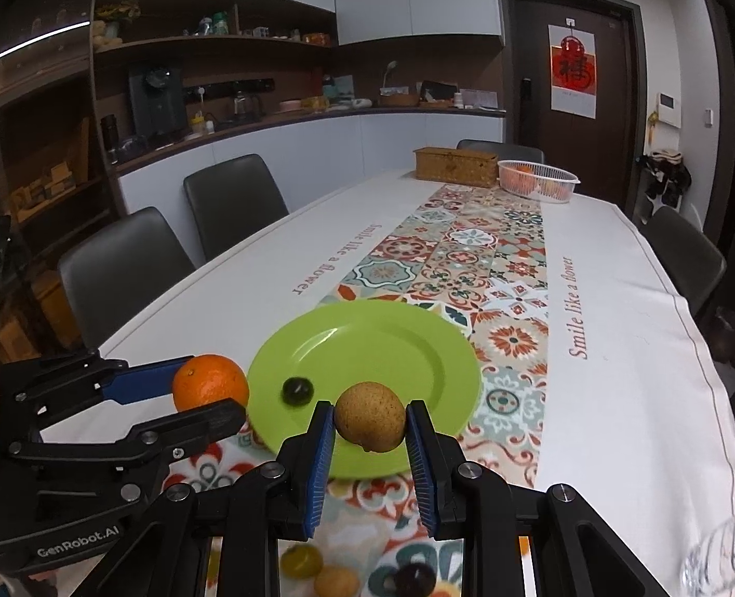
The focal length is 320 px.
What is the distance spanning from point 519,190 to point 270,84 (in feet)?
5.364

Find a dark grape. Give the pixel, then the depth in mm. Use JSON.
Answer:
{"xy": [297, 391], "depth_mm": 265}

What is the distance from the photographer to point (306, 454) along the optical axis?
82 mm

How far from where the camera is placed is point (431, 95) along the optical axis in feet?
5.682

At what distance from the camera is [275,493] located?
0.067m

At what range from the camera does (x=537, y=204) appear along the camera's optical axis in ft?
2.488

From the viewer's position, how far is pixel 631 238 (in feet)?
1.909

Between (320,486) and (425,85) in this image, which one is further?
(425,85)

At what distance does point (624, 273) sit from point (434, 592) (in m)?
0.580

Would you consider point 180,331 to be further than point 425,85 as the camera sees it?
No

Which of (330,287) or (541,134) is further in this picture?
(541,134)

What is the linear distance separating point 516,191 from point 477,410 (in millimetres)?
760

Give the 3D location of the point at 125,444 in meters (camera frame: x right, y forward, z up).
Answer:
(-0.084, 0.079, -0.048)

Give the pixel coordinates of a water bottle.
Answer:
(733, 546)

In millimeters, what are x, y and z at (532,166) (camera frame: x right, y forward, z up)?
(553, 920, 459)

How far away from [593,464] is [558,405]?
2.77 inches

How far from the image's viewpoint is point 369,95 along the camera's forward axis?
1.961m

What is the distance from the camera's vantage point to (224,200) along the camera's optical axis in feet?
3.296

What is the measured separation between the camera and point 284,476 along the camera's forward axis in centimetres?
7.1

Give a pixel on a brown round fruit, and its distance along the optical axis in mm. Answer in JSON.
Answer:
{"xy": [370, 416], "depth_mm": 103}
